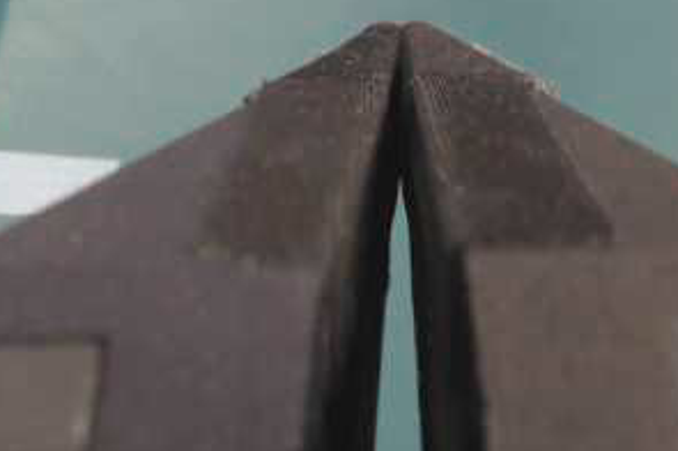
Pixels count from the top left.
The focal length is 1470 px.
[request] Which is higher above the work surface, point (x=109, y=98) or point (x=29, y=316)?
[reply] Point (x=29, y=316)
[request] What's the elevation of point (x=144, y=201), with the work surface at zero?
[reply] 20.4 cm
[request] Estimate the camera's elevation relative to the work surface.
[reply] 26.7 cm
